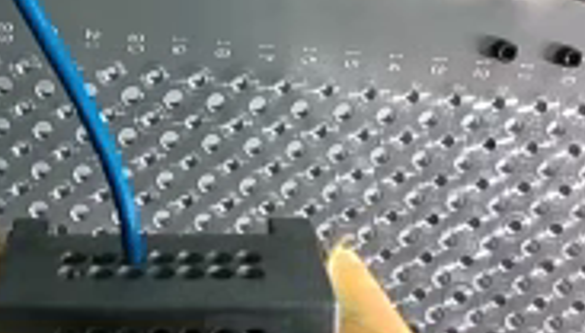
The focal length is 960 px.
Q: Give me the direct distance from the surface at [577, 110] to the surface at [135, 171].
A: Approximately 21 cm.
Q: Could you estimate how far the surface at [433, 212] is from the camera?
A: Approximately 48 cm.
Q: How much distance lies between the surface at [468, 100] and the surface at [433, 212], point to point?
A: Approximately 6 cm.
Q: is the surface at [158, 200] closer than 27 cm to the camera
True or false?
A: False.
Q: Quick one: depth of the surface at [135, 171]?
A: Approximately 45 cm.
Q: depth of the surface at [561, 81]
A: Approximately 47 cm.
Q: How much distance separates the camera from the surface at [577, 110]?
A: Approximately 48 cm.
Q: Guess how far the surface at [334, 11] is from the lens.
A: Approximately 44 cm.
